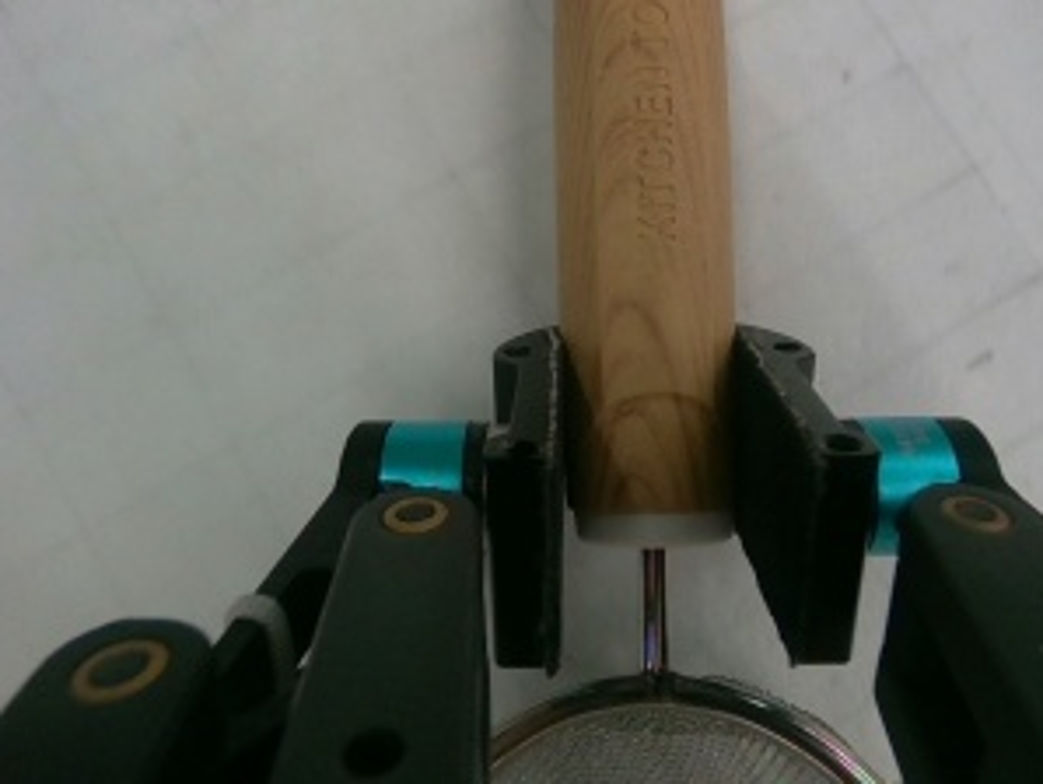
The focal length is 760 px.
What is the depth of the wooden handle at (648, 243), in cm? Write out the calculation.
Real size ≈ 2.0 cm
Endpoints: (562, 246), (730, 242)
Apparent size = √((730 − 562)² + (246 − 242)²) = 168 px
Depth = focal length × real size / apparent size = 760 × 2.0 / 168 = 9.0 cm
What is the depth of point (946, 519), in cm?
6.3
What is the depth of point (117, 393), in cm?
11.1
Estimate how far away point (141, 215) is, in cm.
11.5
